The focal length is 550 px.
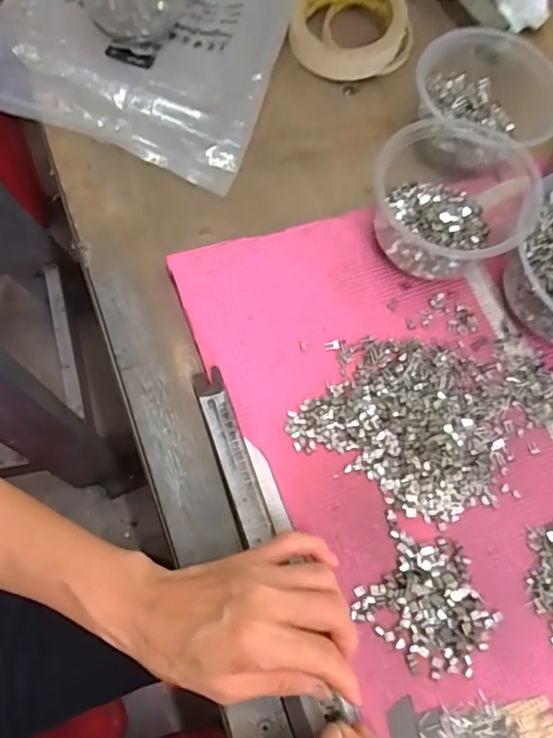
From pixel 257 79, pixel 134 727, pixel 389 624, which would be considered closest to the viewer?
pixel 389 624

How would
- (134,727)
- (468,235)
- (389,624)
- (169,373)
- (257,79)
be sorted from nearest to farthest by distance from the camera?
(389,624) < (169,373) < (468,235) < (257,79) < (134,727)

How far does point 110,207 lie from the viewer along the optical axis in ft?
1.430

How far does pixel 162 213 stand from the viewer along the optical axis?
44.2cm

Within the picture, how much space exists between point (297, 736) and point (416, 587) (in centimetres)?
11.7

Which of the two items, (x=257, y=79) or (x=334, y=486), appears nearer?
(x=334, y=486)

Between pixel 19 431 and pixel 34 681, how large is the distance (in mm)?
384

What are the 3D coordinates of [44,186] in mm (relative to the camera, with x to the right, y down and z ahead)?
(-489, -377, 1163)

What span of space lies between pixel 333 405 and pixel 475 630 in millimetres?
171

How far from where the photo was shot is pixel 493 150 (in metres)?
0.480

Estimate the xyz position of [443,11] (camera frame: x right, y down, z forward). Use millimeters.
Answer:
(153, -331, 578)

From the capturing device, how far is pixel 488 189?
0.493 metres

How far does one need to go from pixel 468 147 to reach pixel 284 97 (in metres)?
0.158

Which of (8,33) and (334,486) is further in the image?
(8,33)

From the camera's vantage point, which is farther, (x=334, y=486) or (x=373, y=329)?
(x=373, y=329)

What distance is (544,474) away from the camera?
0.406 meters

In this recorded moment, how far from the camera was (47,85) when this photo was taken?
0.465m

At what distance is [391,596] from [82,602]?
193 mm

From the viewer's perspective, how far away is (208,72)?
0.497 metres

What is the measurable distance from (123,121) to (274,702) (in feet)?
1.479

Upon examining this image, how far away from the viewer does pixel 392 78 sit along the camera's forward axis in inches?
20.80

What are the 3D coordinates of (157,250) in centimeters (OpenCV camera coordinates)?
(-9.2, -8.9, 42.9)

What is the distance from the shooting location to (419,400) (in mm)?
397
